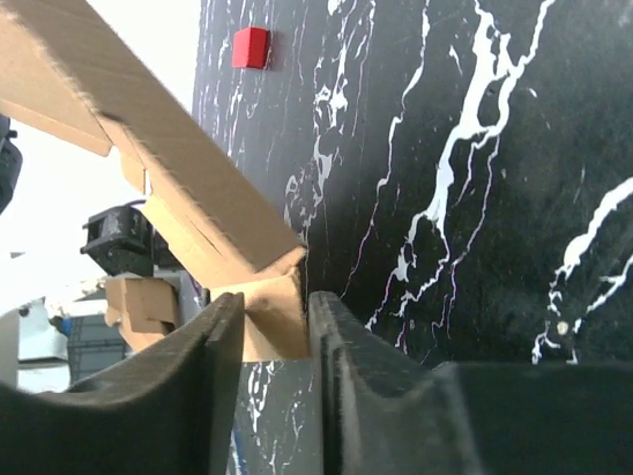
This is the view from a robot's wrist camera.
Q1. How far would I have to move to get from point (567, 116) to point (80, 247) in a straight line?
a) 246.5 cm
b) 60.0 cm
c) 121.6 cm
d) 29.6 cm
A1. b) 60.0 cm

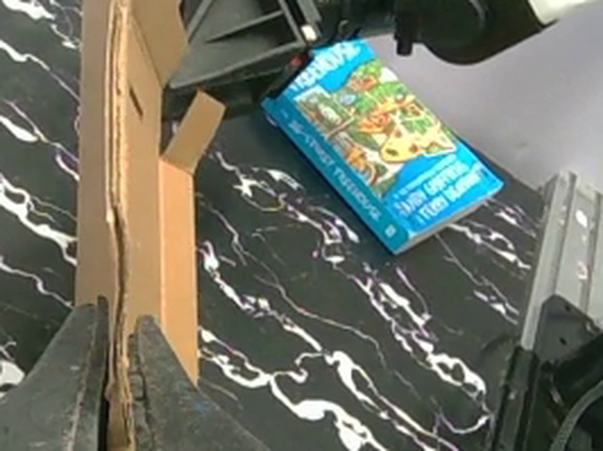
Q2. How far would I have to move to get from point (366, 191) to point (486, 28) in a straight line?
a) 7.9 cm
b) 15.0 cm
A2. b) 15.0 cm

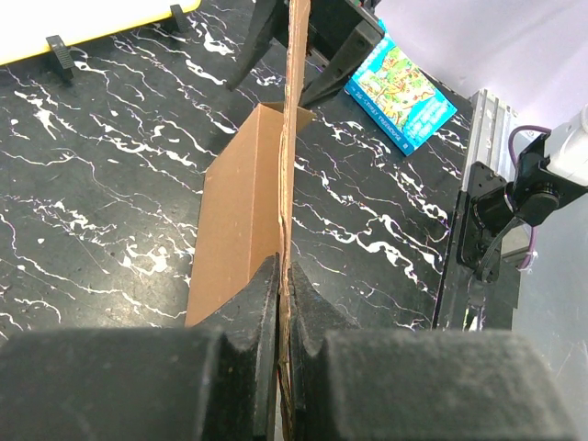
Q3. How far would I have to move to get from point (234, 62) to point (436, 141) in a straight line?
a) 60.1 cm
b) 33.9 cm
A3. b) 33.9 cm

